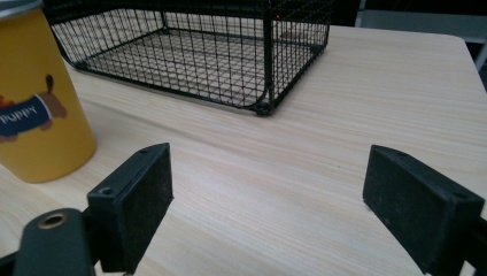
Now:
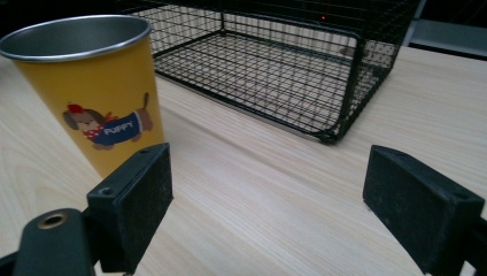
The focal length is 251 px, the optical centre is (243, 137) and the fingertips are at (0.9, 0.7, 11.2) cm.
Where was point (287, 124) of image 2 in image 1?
[222, 102]
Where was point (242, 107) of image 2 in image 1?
[179, 93]
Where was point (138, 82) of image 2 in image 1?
[36, 62]
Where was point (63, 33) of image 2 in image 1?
out of view
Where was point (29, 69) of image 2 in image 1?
out of view
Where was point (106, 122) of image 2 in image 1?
[0, 108]
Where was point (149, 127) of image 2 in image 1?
[62, 113]
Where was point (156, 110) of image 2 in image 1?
[72, 98]
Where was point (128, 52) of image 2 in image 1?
[14, 26]
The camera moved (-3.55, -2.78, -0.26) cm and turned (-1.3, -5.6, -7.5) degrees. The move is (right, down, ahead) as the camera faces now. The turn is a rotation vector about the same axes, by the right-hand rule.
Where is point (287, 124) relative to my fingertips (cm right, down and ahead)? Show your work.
Match in image 1: (222, 102)
Lens distortion: small
Corrected for the turn = (222, 102) rotated by (1.3, 5.6, 7.5) degrees = (252, 95)
Disparity in x = 252 - 287 = -35 px
Pixels from centre = 252 - 243 = 9 px
Depth = (focal length * move right - pixels from centre * move ahead) / disparity = (251 * (-3.55) - 9 * (-0.26)) / (-35) = (-891.05 - (-2.34)) / (-35) = -888.71 / (-35) = 25.4 cm
Right of the camera = (x - centre x) * depth / focal length = (287 - 243) * 25.4 / 251 = 4.5 cm
Down from the camera = (y - centre y) * depth / focal length = (124 - 137) * 25.4 / 251 = -1.3 cm
From the fingertips = (right, down, depth) - fingertips = (4.5, -1.3, 25.4) - (0.9, 0.7, 11.2) = (3.6, -2.0, 14.2) cm
Is that point where the fingertips would close? no
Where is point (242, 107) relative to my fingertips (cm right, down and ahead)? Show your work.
Match in image 1: (179, 93)
Lens distortion: small
Corrected for the turn = (179, 93) rotated by (1.3, 5.6, 7.5) degrees = (211, 82)
Disparity in x = 211 - 242 = -31 px
Pixels from centre = 211 - 243 = -32 px
Depth = (focal length * move right - pixels from centre * move ahead) / disparity = (251 * (-3.55) - (-32) * (-0.26)) / (-31) = (-891.05 - 8.32) / (-31) = -899.37 / (-31) = 29.0 cm
Right of the camera = (x - centre x) * depth / focal length = (242 - 243) * 29.0 / 251 = -0.1 cm
Down from the camera = (y - centre y) * depth / focal length = (107 - 137) * 29.0 / 251 = -3.5 cm
From the fingertips = (right, down, depth) - fingertips = (-0.1, -3.5, 29.0) - (0.9, 0.7, 11.2) = (-1.0, -4.2, 17.8) cm
Is that point where the fingertips would close? no
